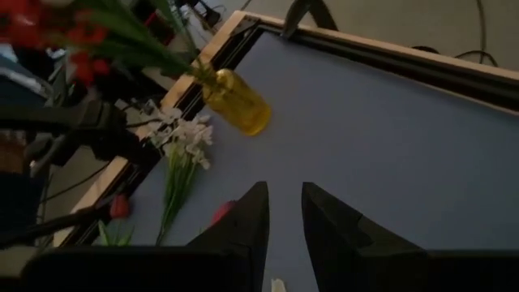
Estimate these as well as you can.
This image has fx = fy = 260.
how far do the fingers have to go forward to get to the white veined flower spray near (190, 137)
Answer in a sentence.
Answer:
Depth-wise, along the approach, the white veined flower spray near (190, 137) lies in front of the fingers by 0.333m.
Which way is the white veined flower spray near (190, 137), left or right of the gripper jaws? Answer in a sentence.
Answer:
In the photo, the white veined flower spray near (190, 137) is found to the left of the gripper.
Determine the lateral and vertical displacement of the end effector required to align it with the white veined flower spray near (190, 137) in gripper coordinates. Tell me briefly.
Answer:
Shift 0.134m left and 0.086m down.
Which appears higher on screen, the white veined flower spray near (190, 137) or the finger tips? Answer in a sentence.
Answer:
The white veined flower spray near (190, 137) is higher in the 2D image.
